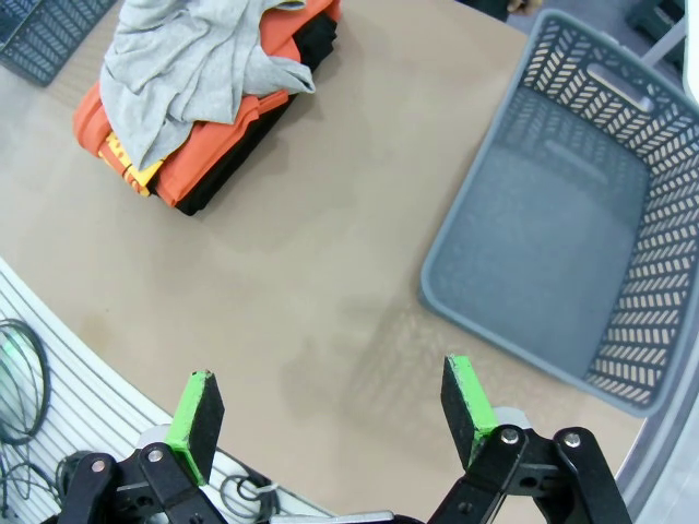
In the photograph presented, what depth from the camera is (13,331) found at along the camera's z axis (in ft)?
1.752

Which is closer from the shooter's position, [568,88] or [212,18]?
[212,18]

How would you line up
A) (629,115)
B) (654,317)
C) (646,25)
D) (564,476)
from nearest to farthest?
(564,476) < (654,317) < (629,115) < (646,25)

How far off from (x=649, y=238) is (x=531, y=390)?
20.7 centimetres

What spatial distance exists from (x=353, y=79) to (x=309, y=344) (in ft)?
0.946

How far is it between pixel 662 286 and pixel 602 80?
0.704 feet

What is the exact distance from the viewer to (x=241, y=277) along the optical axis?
384 mm

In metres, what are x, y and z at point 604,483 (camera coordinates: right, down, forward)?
(0.059, 0.049, 0.068)

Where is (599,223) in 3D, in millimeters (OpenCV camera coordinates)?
(271, -52, 369)

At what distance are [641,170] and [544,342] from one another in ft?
0.814

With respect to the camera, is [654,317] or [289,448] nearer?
[654,317]

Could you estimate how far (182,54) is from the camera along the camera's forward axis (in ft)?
0.948

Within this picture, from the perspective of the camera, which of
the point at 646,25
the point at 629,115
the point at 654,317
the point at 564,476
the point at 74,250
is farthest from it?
the point at 646,25

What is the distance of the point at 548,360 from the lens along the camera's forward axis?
354 millimetres

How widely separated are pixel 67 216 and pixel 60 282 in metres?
0.082

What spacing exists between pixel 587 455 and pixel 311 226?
335 mm

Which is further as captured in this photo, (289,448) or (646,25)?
(646,25)

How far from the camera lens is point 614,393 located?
287 mm

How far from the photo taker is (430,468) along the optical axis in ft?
1.148

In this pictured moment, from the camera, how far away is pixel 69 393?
523mm

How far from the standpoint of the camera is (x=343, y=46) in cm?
41.4

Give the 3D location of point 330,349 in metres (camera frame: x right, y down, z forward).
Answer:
(-0.017, 0.074, 0.371)

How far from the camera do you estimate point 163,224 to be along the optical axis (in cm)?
39.7
